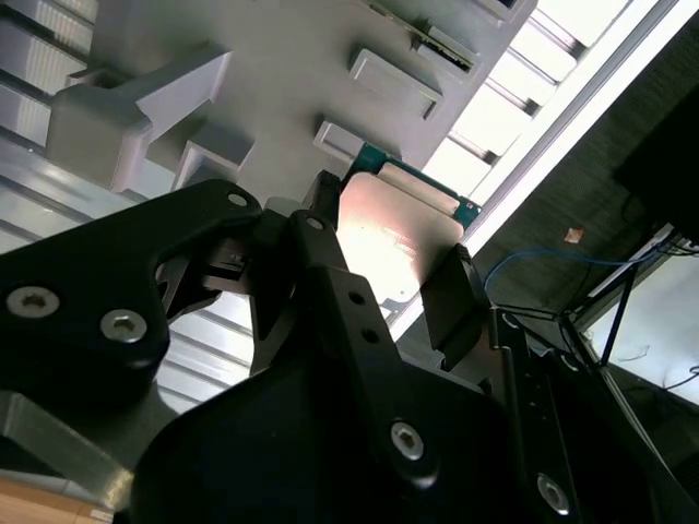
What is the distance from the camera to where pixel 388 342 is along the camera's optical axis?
81 millimetres

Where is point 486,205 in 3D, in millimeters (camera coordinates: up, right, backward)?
(40, 101, -316)

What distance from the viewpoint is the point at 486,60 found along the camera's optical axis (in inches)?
10.04

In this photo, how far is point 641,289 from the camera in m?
1.199

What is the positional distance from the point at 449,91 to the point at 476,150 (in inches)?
1.92

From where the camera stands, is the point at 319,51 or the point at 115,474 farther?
the point at 319,51

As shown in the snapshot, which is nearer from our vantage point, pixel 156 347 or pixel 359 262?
pixel 156 347

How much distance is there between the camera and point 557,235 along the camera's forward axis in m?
1.286

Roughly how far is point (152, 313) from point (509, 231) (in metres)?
1.319

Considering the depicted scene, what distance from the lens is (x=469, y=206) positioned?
0.501 ft

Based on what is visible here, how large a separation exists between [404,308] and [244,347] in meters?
0.155

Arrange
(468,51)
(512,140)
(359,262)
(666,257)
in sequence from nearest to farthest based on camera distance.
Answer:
(359,262) < (468,51) < (512,140) < (666,257)

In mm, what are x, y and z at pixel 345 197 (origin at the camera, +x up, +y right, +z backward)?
(20, -1, -139)

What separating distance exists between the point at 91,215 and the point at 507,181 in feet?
1.023

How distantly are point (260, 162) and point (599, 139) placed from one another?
1.118 meters

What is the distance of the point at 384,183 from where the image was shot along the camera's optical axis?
0.139 metres

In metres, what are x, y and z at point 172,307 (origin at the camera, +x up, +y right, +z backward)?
(-0.011, -0.042, -0.101)

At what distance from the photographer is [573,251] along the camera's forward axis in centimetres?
131.6

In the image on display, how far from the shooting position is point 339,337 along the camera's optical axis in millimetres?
77

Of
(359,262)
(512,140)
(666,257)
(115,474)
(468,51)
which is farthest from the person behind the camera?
(666,257)

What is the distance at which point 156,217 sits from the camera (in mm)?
90

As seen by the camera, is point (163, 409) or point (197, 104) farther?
point (197, 104)

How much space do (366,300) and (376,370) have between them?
0.020 meters
